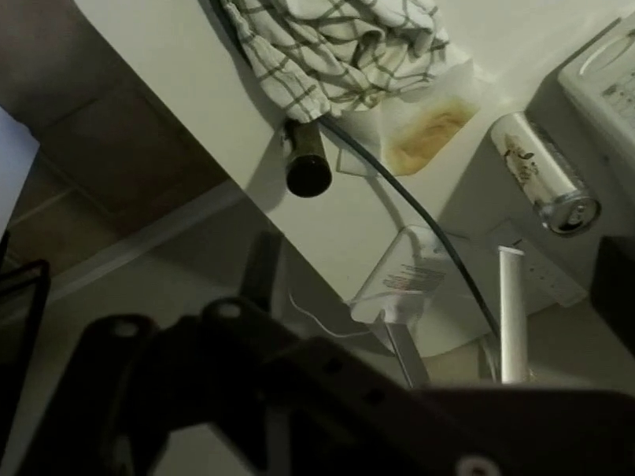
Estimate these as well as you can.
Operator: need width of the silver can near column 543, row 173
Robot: 5.2 cm
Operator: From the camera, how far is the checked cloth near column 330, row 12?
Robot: 49.2 cm
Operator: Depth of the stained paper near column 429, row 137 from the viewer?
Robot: 65.4 cm
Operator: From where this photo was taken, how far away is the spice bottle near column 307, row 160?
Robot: 55.2 cm
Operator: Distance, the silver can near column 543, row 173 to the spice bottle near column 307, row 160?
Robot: 23.7 cm
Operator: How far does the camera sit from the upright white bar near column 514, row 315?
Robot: 59.7 cm
